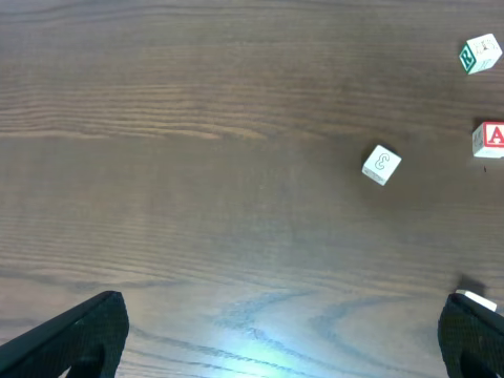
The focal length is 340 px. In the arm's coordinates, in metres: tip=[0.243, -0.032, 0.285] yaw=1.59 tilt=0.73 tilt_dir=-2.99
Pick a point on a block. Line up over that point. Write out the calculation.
Block: at (497, 137)
Where the gripper would land: (308, 289)
Error right in the image ≈ 0.205 m
Error up in the image ≈ 0.159 m
Image right, in the arm's axes = (cos(yaw), sin(yaw)) = (cos(1.59), sin(1.59)) = (-0.019, 1.000)
Image up, in the arm's axes = (-sin(yaw), cos(yaw)) = (-1.000, -0.019)
Move = error right * image right + error up * image up = 0.205 * (-0.019, 1.000) + 0.159 * (-1.000, -0.019) = (-0.163, 0.202) m
New position = tip + move = (0.243, -0.032) + (-0.163, 0.202) = (0.080, 0.170) m
Distance to move = sqrt((-0.163)^2 + 0.202^2) = 0.260 m
Lined up already (within 0.02 m)? 0.260 >= 0.02, so no
